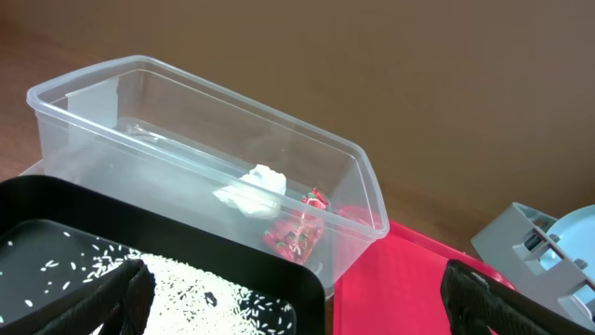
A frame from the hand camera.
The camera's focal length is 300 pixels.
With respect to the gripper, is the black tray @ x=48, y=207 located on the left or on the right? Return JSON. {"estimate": "left"}
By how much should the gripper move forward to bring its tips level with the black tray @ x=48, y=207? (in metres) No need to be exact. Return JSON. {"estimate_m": 0.14}
